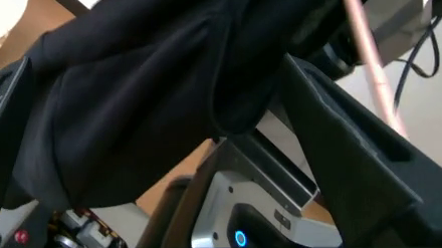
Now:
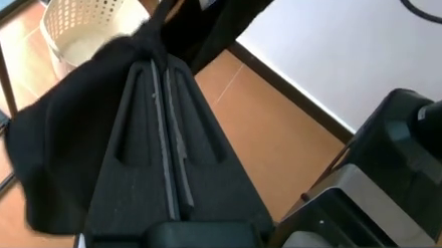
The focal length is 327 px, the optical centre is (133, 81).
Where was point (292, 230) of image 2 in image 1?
[213, 172]
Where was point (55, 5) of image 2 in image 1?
out of view
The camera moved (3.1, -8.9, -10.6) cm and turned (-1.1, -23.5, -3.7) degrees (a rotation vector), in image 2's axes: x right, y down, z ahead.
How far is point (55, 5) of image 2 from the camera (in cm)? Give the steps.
Same point in image 1: out of view, so can't triangulate
Estimated depth ≈ 122.2 cm
